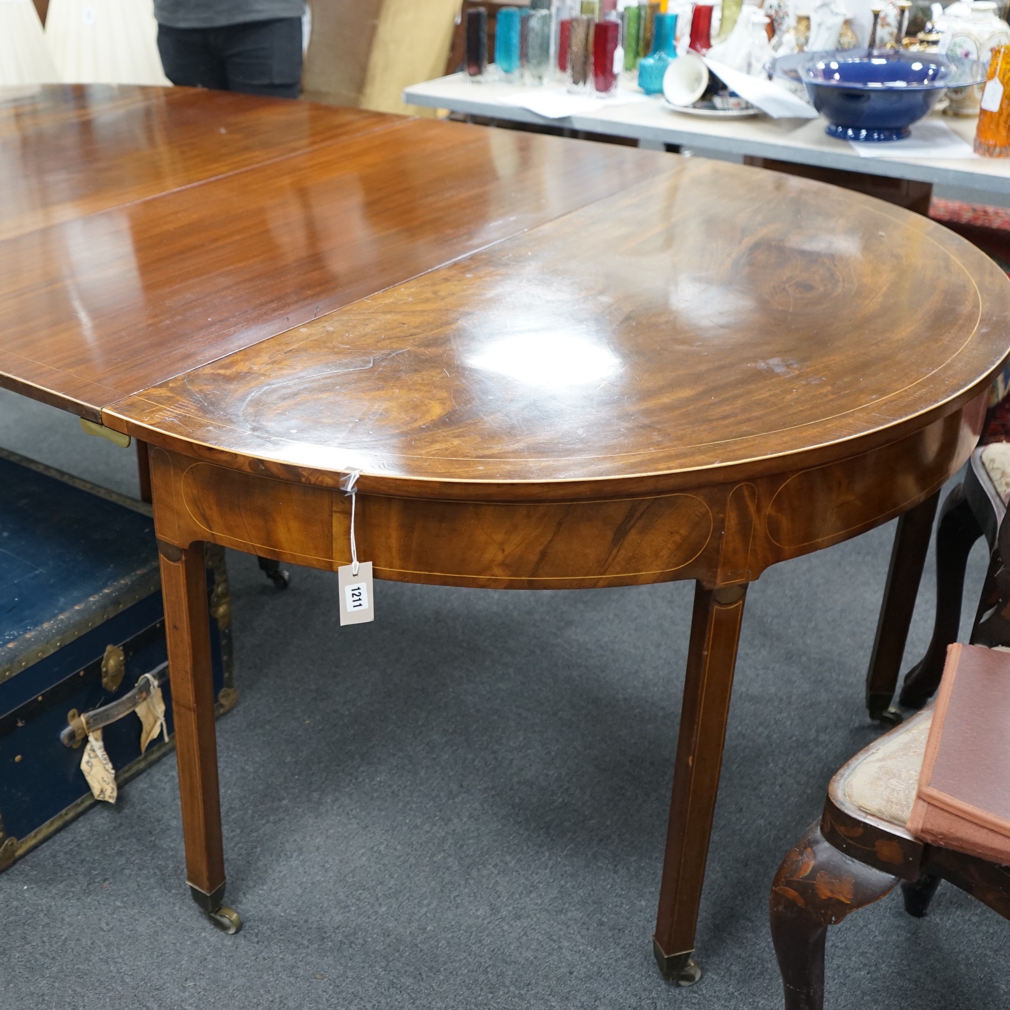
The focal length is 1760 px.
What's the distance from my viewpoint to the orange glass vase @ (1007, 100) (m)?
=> 3.283 m.
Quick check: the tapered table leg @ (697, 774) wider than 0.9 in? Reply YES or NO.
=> YES.
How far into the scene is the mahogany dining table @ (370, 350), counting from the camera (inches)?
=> 91.4 in.
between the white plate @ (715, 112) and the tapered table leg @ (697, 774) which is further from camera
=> The white plate.
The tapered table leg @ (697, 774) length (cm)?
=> 51.6 cm.
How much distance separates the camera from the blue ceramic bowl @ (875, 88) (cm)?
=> 336.2 cm.
